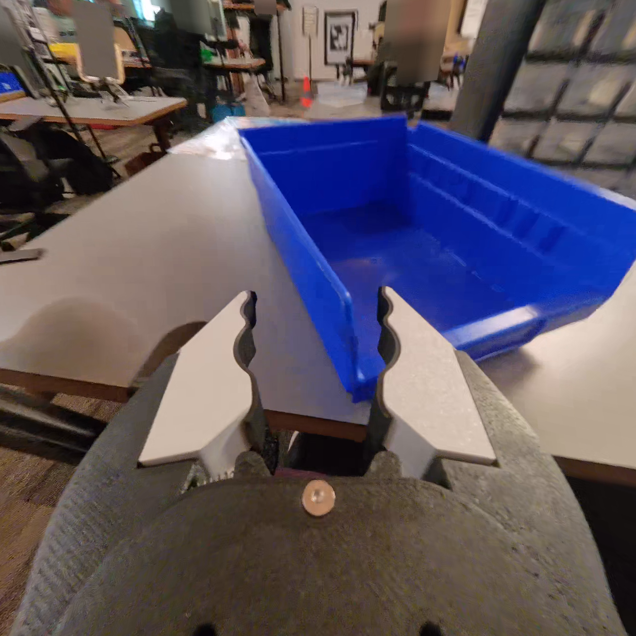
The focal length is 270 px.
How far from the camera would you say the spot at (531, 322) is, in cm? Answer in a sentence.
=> From where the picture was taken, the spot at (531, 322) is about 16.1 centimetres away.
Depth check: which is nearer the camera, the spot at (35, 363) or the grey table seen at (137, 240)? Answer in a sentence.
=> In the comparison between the spot at (35, 363) and the grey table seen at (137, 240), the closer to the camera is the spot at (35, 363).
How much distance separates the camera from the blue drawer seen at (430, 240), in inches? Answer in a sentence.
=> The blue drawer seen at (430, 240) sits 12.7 inches from the camera.
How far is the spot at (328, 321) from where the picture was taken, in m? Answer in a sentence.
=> The spot at (328, 321) lies at roughly 0.167 metres from the camera.
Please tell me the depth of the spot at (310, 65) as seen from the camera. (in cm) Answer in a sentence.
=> Seen from the camera, the spot at (310, 65) lies at a depth of 477.5 centimetres.
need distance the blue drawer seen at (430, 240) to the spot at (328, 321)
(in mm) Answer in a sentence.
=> The Euclidean distance from the blue drawer seen at (430, 240) to the spot at (328, 321) measures 224 millimetres.
